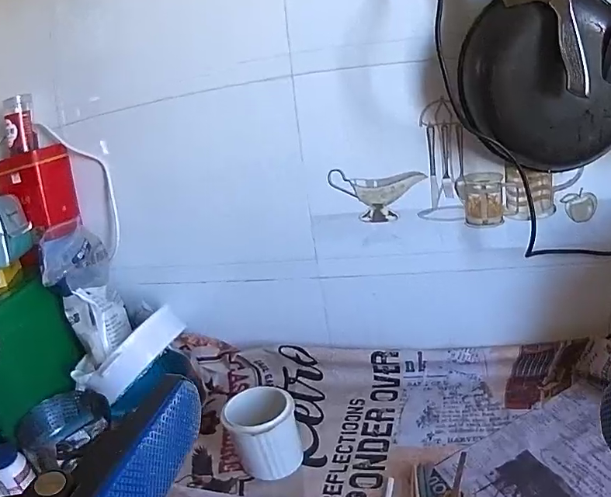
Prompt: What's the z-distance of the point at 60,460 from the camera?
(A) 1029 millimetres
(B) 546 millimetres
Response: B

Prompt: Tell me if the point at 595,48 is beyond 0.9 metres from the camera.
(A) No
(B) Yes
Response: A

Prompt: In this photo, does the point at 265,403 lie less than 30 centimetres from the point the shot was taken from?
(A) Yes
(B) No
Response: B

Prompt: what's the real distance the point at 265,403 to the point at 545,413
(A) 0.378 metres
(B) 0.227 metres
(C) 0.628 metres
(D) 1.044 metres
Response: A

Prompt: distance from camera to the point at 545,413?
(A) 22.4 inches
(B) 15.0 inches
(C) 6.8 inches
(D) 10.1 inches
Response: A

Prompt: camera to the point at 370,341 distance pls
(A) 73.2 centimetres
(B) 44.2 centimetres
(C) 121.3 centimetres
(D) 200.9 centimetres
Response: A

